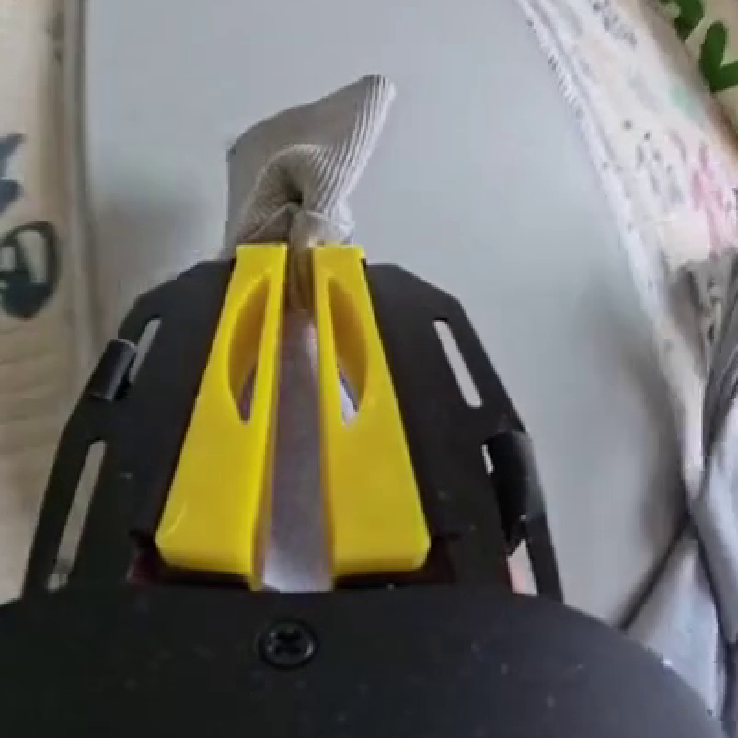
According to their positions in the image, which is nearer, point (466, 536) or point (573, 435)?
point (466, 536)

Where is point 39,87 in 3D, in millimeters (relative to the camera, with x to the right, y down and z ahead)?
(-169, -137, 200)

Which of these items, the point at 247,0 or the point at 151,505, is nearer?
the point at 151,505

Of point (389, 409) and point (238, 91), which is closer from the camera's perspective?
point (389, 409)

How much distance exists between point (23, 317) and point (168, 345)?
0.156 meters

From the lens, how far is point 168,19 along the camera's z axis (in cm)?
23.4

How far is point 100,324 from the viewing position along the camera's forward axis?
0.203 m

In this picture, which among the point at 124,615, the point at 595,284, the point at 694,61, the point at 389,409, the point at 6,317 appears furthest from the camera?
the point at 694,61

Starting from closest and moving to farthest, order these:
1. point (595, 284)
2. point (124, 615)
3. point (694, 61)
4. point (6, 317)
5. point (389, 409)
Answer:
point (124, 615), point (389, 409), point (6, 317), point (595, 284), point (694, 61)

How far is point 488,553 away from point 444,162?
1.022 ft

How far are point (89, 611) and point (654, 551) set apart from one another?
432 mm

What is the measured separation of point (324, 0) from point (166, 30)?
0.133m

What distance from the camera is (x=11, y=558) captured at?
0.598ft

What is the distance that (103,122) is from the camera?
20.9 centimetres

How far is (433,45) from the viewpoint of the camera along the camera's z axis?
358 mm

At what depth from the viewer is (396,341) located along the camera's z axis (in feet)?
0.318

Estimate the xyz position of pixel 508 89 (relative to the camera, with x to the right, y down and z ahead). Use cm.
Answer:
(12.9, -23.5, 39.8)

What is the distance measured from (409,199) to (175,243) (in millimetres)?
152

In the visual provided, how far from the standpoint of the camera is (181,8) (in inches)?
9.45

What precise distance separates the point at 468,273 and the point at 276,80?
0.169 metres

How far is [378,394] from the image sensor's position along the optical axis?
0.287 ft

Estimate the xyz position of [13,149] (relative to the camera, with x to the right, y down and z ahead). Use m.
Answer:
(-0.171, -0.098, 0.194)

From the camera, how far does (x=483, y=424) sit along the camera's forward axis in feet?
0.279
